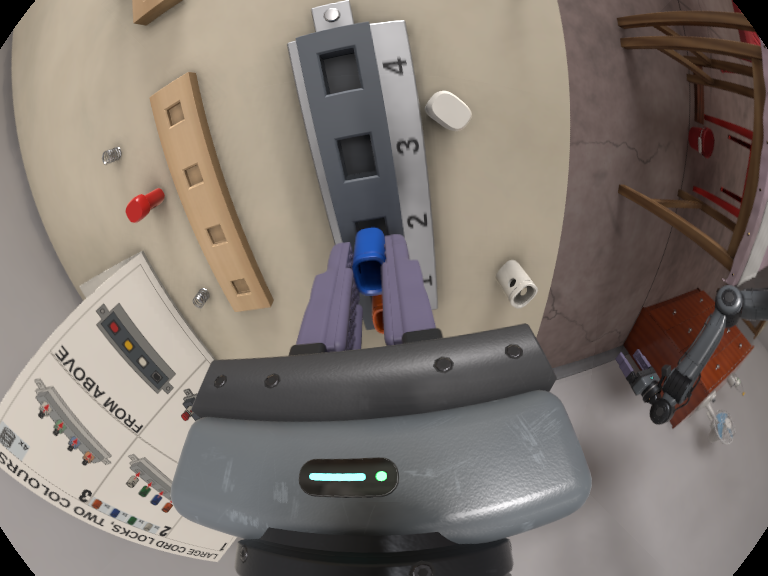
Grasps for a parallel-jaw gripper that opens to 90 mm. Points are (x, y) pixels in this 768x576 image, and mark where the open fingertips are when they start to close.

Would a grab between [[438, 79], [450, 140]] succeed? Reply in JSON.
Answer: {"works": true}

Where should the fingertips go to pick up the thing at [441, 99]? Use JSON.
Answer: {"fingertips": [[419, 134], [460, 88]]}

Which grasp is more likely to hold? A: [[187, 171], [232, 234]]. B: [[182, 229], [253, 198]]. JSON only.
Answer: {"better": "B", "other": "too_narrow"}

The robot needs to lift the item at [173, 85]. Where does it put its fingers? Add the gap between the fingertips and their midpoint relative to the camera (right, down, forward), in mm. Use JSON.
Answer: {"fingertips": [[181, 214], [242, 191]], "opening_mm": 63, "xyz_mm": [-133, -64, 171]}

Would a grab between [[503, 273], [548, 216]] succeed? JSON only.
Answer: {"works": false, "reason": "finger_hits_object"}

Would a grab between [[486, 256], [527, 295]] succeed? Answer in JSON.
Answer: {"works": true}

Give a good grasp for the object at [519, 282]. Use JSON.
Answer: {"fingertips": [[491, 295], [530, 256]]}

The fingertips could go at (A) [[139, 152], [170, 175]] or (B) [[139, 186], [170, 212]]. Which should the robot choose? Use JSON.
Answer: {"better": "B", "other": "misses"}

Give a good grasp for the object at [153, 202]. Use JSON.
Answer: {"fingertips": [[145, 178], [163, 220]]}

